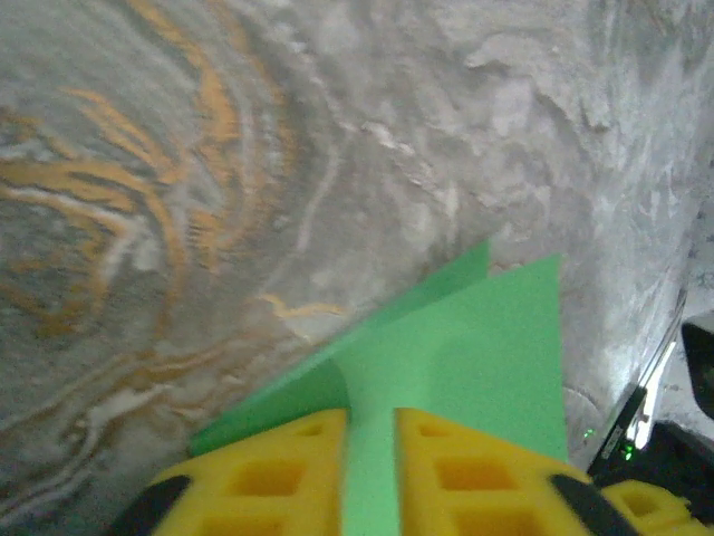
What distance separates the surface at [661, 111] from the camera? I need it in centimeters. 25.2
What's the depth to the surface at [126, 434]? I need it in centimeters. 6.4
Is the distance from the camera to the surface at [417, 317] smaller than the distance from the camera to the surface at [530, 144]? Reply YES or NO. YES
What is the depth value of the surface at [443, 156]? I need it in centimeters. 10.6
Estimate the camera's range to the surface at [500, 371]. I need it in centimeters. 14.4
depth of the surface at [507, 313]
I need it in centimeters. 14.2
